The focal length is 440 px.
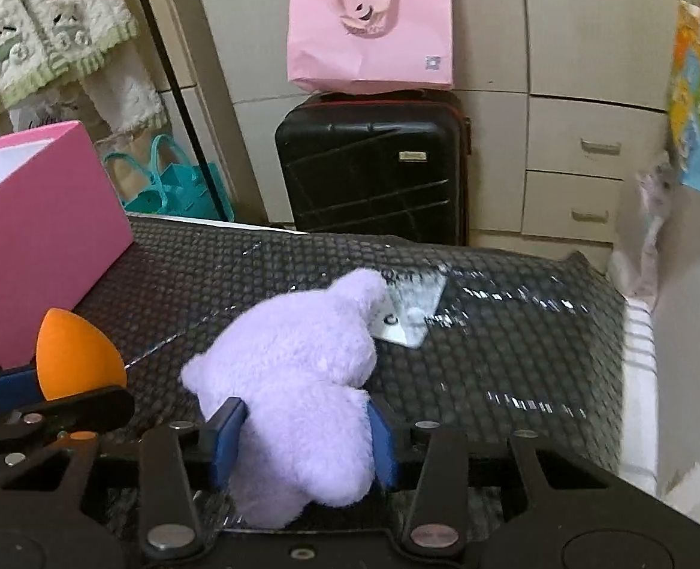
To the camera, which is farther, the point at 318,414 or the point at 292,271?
the point at 292,271

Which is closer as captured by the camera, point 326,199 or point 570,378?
point 570,378

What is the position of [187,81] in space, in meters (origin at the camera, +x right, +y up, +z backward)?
(-0.452, 0.593, -1.133)

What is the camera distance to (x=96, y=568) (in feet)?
0.136

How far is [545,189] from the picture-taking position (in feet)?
3.261

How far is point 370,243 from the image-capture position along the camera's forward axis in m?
0.270

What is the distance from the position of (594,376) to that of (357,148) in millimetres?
678

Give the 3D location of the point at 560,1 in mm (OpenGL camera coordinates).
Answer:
(432, 560, -682)

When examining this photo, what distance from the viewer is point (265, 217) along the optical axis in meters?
1.348

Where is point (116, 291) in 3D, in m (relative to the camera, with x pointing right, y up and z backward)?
(-0.165, -0.003, -0.286)

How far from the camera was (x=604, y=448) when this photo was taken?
0.523 ft

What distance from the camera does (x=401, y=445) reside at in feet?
0.326

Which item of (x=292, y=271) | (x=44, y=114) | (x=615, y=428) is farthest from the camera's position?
(x=44, y=114)

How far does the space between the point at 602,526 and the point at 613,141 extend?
1047 millimetres

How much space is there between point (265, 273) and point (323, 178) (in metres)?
0.616

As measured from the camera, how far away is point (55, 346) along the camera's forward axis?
14.2 centimetres

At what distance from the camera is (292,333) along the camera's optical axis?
15.0 cm

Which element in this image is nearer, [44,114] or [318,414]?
[318,414]

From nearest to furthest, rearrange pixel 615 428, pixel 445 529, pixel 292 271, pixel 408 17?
1. pixel 445 529
2. pixel 615 428
3. pixel 292 271
4. pixel 408 17

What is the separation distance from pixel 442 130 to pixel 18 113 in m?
1.380

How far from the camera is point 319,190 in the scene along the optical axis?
0.875 metres

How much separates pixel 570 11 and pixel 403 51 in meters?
0.376

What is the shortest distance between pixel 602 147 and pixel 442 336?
36.13 inches
